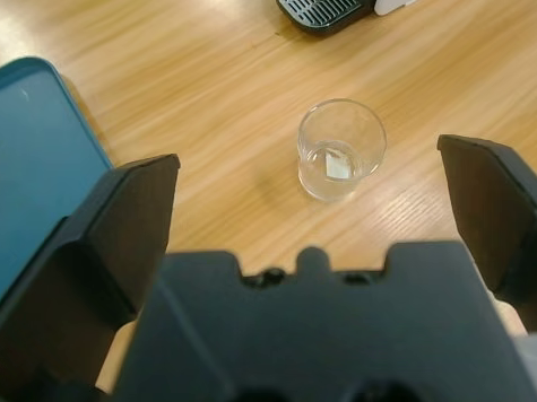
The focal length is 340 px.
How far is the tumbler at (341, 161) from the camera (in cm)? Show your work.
True size ≈ 9.4 cm
Edges: (341, 99), (341, 198)
Size in the image = 198 − 99 = 99 px
Distance = focal length × true size ÷ size in the image = 340 × 9.4 ÷ 99 = 32.3 cm
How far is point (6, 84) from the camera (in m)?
0.348
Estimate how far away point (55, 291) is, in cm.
6.8
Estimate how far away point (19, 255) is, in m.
0.303
